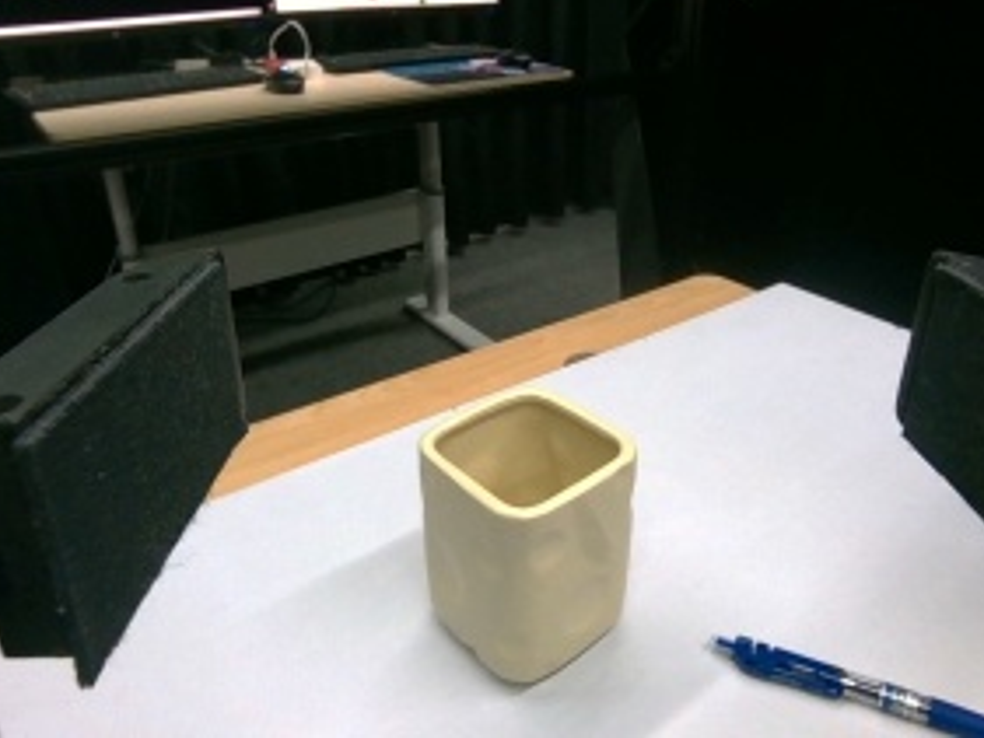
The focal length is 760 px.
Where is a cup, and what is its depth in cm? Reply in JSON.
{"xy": [530, 533], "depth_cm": 30.8}
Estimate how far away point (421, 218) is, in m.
2.062
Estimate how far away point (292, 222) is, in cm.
189.0
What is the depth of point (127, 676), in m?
0.363
